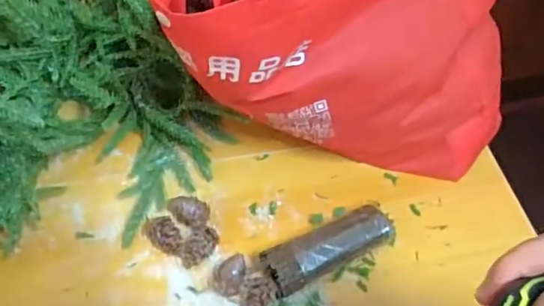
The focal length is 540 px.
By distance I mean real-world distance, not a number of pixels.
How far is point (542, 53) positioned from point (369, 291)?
48.8cm

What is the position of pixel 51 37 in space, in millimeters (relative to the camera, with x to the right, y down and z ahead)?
(-185, -96, 454)

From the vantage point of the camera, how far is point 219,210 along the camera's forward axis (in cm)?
46.5

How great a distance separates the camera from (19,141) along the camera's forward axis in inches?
16.83

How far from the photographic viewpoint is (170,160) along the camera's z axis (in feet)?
1.573

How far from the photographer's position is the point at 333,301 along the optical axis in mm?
428

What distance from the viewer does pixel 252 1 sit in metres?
0.312

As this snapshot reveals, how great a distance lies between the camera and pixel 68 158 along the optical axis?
0.486 metres

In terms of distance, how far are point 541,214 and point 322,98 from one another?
54.1 centimetres

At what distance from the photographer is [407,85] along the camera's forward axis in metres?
0.427

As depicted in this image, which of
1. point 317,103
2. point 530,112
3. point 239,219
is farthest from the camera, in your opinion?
point 530,112

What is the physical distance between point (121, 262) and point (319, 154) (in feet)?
0.667

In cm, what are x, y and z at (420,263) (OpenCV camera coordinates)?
(12.6, 9.3, 45.8)

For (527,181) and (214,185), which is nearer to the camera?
(214,185)

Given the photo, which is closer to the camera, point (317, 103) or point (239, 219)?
point (317, 103)

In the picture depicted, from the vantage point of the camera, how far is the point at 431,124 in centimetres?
46.7

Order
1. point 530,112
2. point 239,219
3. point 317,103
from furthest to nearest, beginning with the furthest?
1. point 530,112
2. point 239,219
3. point 317,103

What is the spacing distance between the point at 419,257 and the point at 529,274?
0.221 meters

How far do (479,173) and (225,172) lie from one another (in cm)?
23.9

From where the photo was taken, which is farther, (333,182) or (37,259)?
(333,182)

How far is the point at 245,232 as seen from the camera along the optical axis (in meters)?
0.457

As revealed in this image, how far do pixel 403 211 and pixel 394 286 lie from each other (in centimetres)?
7.3

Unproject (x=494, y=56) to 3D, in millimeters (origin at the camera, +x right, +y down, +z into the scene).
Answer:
(202, -87, 490)
